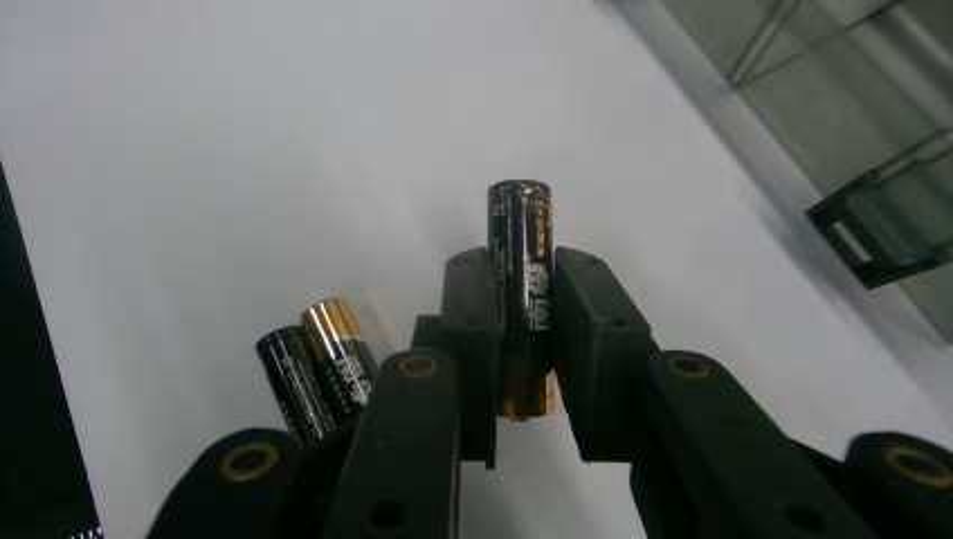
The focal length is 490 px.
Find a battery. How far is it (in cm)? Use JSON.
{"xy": [342, 362], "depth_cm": 12.8}
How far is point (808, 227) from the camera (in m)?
0.144
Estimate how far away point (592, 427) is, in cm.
7.6
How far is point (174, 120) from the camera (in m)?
0.168
